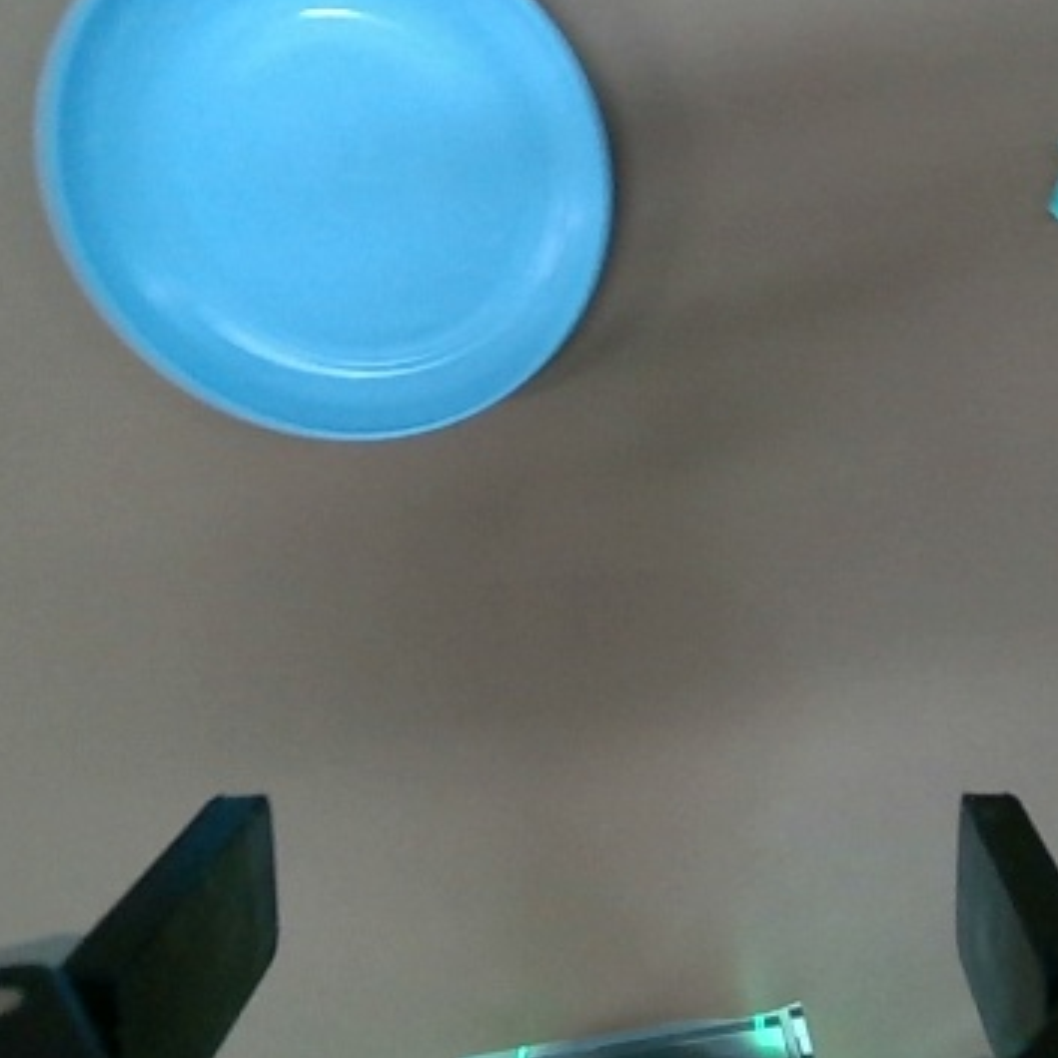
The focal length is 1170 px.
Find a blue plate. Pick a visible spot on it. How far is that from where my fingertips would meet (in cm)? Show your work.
Where the fingertips would meet: at (619, 821), depth ≈ 16.4 cm
Blue plate: at (328, 157), depth ≈ 42.7 cm
Ahead = object depth - fingertip depth = 42.7 - 16.4 = 26.3 cm
Right of the fingertips ≈ -12.4 cm
Down from the fingertips ≈ -14.5 cm
Distance = √(ahead² + right² + down²) = √(26.3² + (-12.4)² + (-14.5)²) = 32.5 cm
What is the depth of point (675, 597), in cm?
51.3
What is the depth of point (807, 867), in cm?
58.0
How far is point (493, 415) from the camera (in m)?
0.47
